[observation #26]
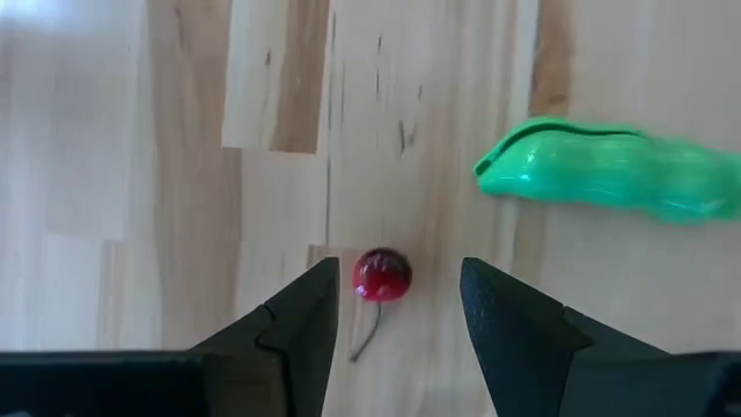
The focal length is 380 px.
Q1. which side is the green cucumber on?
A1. right

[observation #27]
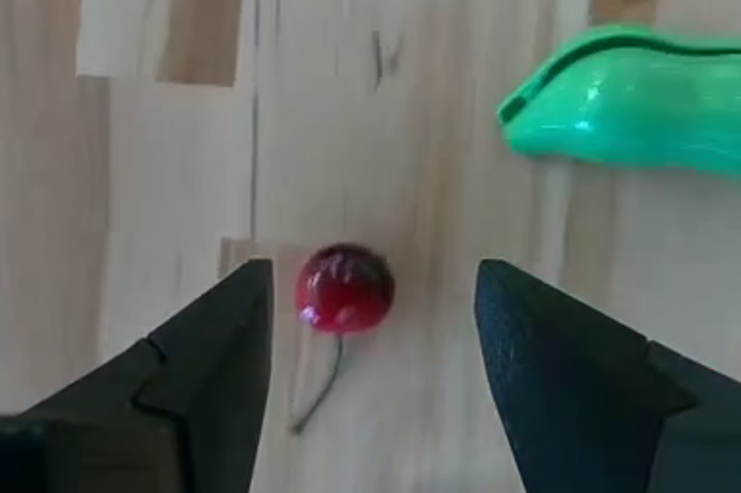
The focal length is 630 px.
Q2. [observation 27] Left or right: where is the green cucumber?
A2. right

